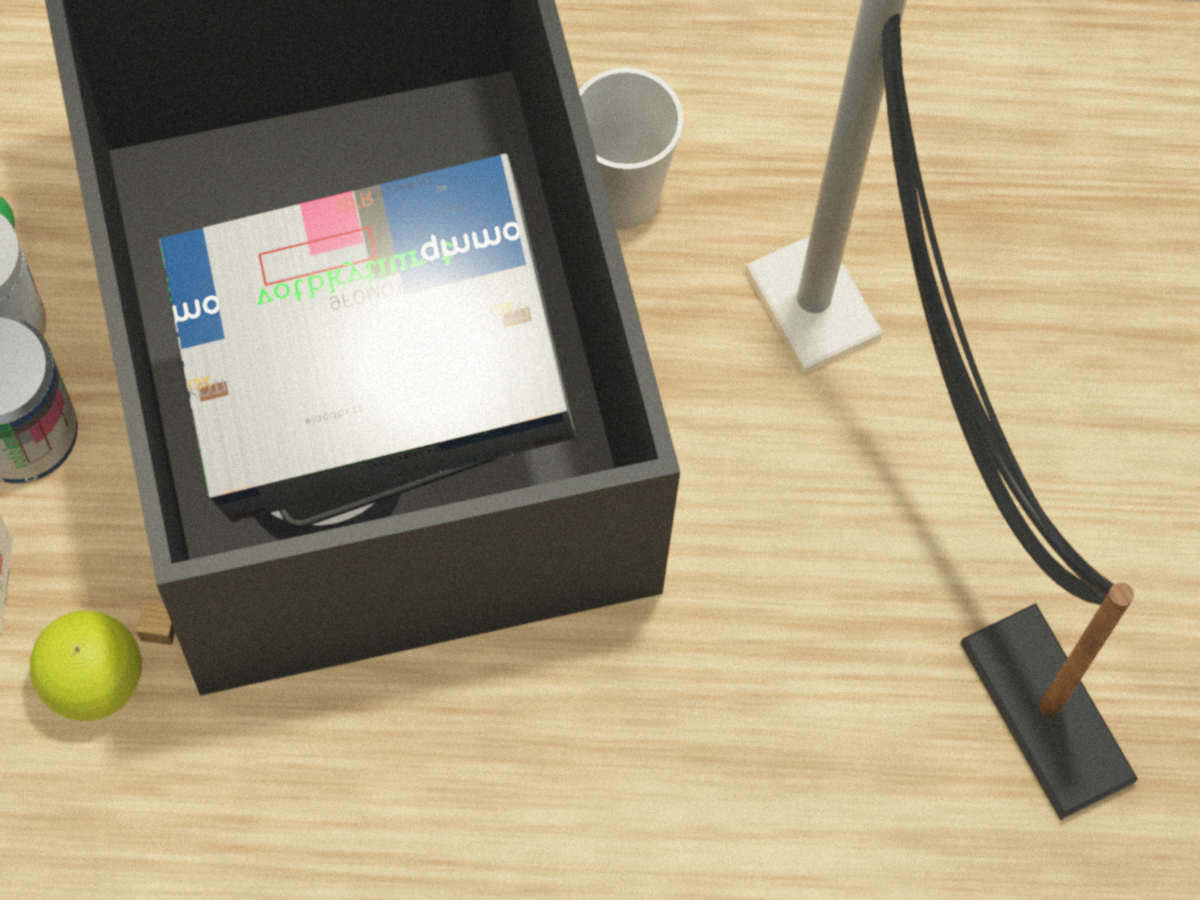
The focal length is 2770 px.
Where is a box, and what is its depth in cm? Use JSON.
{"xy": [365, 339], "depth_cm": 163.0}
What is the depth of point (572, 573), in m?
1.69
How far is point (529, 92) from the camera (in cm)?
182.8
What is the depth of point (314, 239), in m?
1.65
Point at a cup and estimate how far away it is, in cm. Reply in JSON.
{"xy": [632, 135], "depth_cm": 184.9}
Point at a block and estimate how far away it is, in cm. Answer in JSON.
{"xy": [155, 624], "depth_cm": 173.7}
